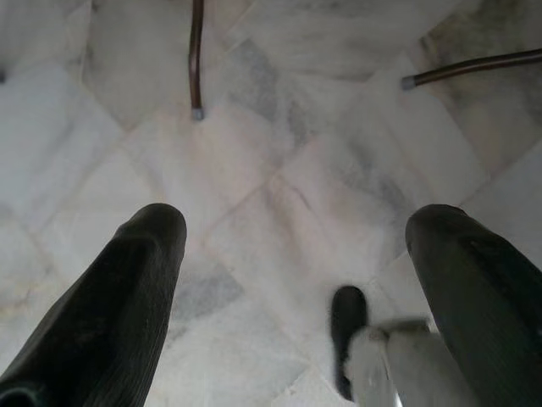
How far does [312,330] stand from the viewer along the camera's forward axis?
0.611 meters

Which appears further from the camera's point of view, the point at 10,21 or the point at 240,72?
the point at 10,21

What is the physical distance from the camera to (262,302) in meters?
0.623

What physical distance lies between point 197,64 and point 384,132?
36.6cm

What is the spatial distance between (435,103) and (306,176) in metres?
0.288

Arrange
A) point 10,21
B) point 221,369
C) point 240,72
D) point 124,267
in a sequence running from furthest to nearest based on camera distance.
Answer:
point 10,21
point 240,72
point 221,369
point 124,267

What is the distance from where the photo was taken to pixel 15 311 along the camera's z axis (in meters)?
0.650

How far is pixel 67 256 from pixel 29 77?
1.339 ft

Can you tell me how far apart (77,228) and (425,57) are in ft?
2.509

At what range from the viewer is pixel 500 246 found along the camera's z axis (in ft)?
0.239

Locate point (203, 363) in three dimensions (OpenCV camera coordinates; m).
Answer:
(-0.128, 0.286, 0.615)

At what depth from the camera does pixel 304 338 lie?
2.001 ft

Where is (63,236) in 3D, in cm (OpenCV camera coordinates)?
(-40.9, 6.5, 66.3)

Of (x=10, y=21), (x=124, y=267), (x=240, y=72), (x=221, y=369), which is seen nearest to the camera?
(x=124, y=267)

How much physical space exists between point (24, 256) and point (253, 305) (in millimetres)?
458

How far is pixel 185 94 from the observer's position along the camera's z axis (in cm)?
68.5

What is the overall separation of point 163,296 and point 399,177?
0.620m

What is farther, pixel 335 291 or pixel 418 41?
pixel 418 41

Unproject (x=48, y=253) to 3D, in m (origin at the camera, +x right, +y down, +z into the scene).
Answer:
(-0.437, 0.097, 0.661)

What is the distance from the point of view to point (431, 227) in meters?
0.090

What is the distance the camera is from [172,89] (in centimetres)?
68.9

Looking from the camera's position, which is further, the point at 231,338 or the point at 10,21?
the point at 10,21

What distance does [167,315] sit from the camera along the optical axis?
0.273 ft
